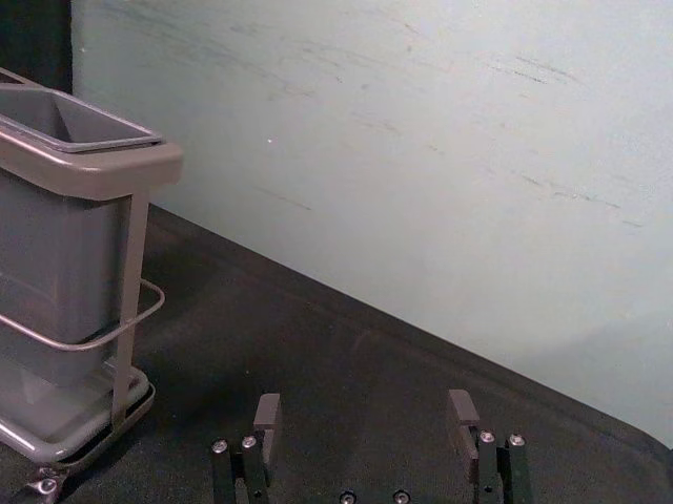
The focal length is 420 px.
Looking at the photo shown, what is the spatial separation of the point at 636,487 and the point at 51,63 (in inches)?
39.51

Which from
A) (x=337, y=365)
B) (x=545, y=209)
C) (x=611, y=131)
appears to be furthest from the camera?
(x=545, y=209)

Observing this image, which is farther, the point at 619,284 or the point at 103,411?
the point at 619,284

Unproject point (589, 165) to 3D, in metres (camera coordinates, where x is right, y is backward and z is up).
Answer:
(0.355, -0.575, 0.123)

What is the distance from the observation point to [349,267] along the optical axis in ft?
2.50

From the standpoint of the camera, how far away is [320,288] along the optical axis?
1.419 feet

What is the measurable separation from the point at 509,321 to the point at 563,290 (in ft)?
0.33

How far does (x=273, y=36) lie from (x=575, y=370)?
73.9cm

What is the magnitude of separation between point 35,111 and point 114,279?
0.269 ft

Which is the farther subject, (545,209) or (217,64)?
(217,64)

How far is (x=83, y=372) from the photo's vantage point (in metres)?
0.20

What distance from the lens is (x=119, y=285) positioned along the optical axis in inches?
7.49

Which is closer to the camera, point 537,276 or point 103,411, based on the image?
point 103,411

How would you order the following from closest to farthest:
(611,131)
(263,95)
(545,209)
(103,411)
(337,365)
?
1. (103,411)
2. (337,365)
3. (611,131)
4. (545,209)
5. (263,95)

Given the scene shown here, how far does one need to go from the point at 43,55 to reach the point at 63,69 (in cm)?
3.4

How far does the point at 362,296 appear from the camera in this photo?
77.6cm

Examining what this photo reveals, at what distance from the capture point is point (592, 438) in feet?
1.18

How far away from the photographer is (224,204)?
2.603ft

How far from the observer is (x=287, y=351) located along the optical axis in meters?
0.34

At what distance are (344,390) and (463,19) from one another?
51.8 centimetres

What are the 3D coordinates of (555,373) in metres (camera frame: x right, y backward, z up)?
(0.377, -0.704, -0.207)

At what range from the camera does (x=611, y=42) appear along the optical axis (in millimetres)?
518

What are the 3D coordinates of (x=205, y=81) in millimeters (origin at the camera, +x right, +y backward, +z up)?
(-226, -715, 299)
